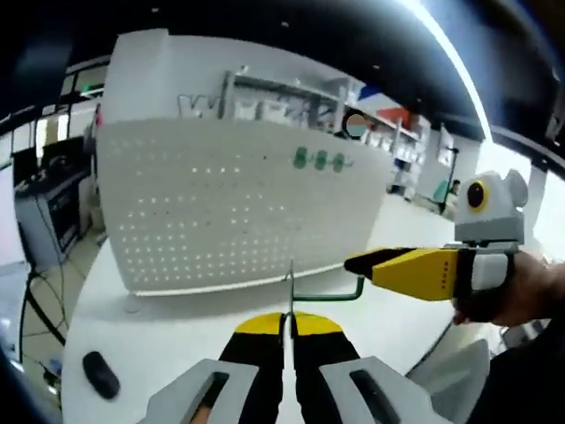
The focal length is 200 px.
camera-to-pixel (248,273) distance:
0.45 m.
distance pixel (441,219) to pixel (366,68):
2.76 m.
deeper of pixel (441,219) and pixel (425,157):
Pixel (425,157).
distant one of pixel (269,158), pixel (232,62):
Pixel (232,62).
